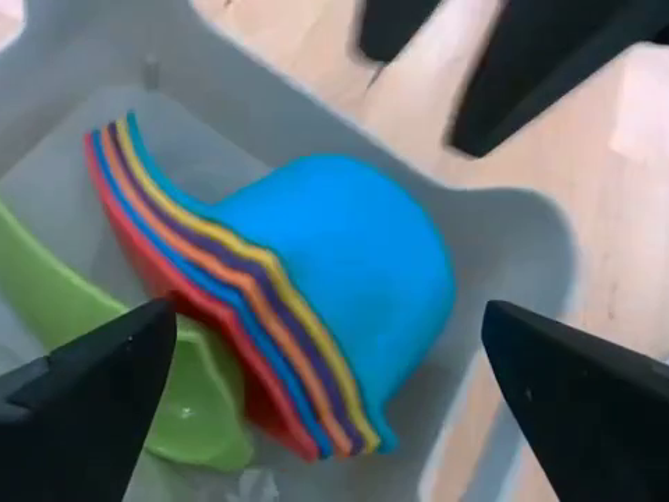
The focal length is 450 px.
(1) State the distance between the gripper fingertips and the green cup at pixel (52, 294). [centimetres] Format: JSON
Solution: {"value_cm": 9.1}
